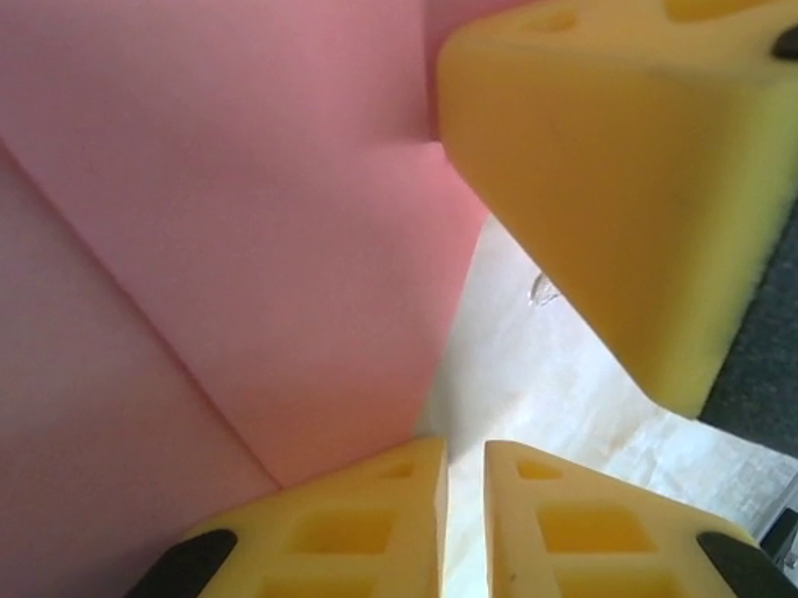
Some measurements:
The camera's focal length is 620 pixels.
The distance separating the pink-red paper at pixel (207, 38) from the fingertips is seven centimetres.
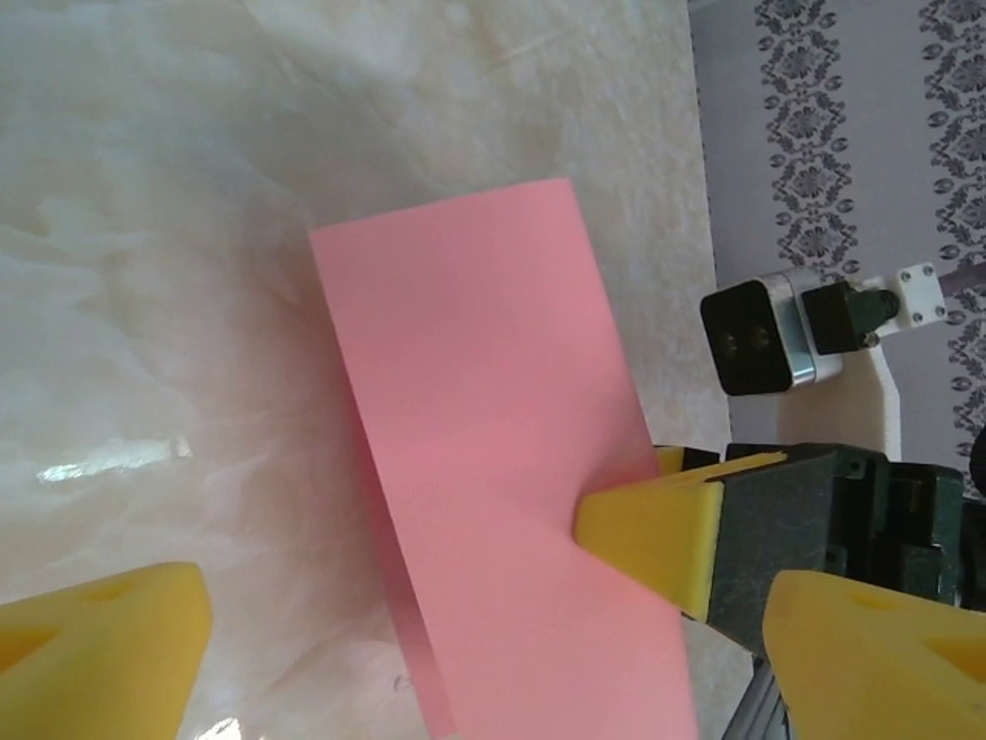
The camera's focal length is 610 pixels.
The distance separating the pink paper at pixel (498, 407) from the fingertips is seven centimetres.
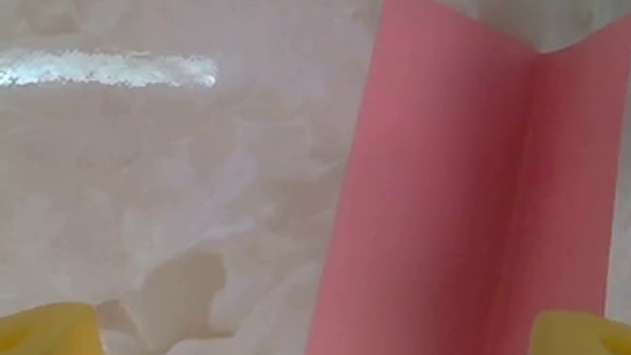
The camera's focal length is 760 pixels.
The distance separating the pink-red paper at pixel (472, 223) from the fingertips is twenty centimetres.
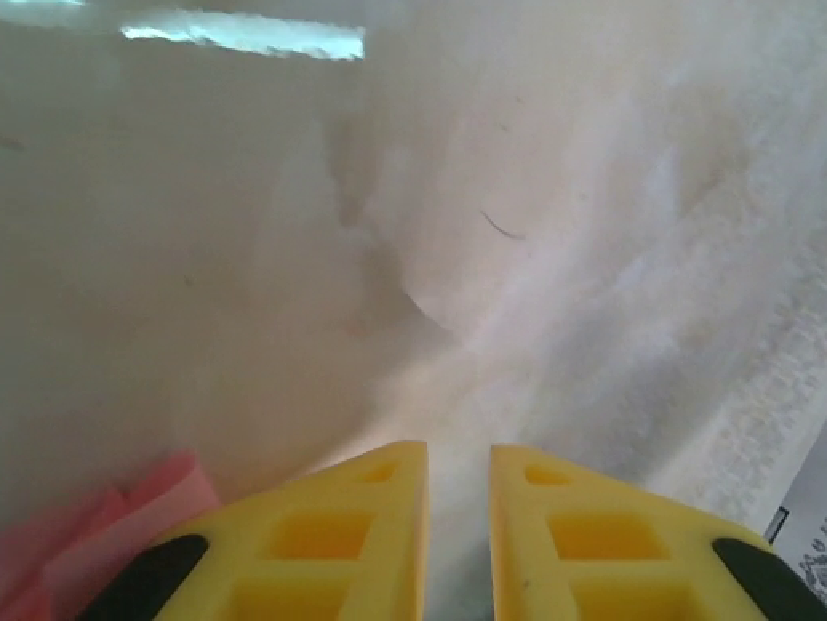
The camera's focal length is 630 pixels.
The distance separating the pink-red paper at pixel (37, 572) from the fingertips is five centimetres.
